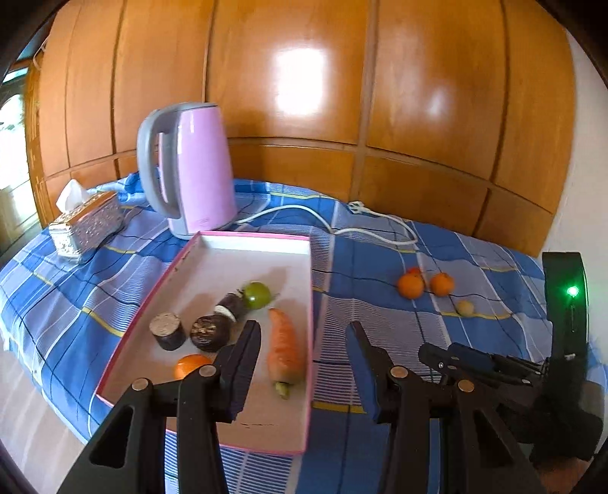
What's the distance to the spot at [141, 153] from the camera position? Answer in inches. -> 9.7
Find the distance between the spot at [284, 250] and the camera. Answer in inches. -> 14.3
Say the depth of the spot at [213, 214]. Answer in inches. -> 15.2
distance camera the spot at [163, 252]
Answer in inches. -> 14.1
